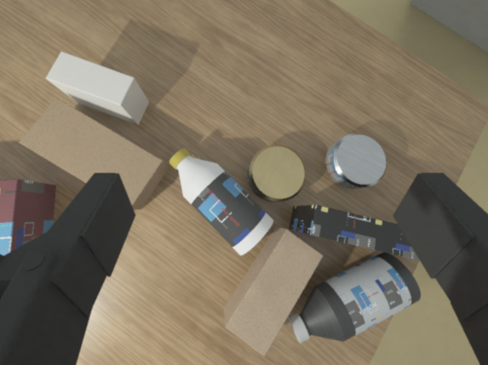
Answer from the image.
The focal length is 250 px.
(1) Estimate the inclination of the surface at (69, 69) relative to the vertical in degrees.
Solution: 90
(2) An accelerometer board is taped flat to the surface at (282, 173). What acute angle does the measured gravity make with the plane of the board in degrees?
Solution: 90
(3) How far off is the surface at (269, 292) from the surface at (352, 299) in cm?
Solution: 10.3
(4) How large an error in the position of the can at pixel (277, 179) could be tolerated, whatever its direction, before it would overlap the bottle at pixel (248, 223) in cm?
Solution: 1.3
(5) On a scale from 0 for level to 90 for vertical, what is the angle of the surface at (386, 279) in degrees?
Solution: 31
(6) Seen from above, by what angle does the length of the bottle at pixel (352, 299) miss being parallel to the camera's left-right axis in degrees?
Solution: 23
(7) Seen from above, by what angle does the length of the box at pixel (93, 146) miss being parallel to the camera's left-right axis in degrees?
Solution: 30
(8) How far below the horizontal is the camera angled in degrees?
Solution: 81
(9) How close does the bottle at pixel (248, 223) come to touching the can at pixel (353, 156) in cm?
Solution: 12.3
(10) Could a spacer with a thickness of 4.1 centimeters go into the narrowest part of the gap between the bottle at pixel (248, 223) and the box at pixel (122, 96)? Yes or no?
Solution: Yes
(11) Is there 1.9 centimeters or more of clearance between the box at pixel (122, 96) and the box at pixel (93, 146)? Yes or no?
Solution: No
